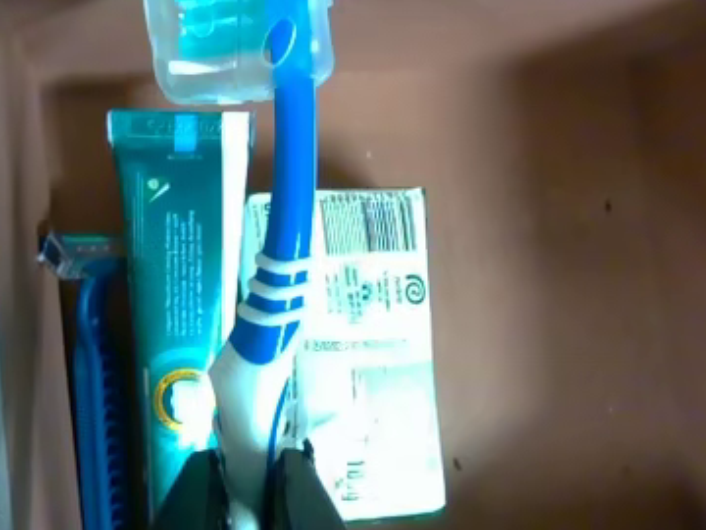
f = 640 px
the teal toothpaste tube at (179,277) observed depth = 0.15 meters.
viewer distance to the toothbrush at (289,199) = 0.08 meters.
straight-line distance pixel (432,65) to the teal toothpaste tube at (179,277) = 0.11 meters.
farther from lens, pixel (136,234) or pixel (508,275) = Pixel (508,275).
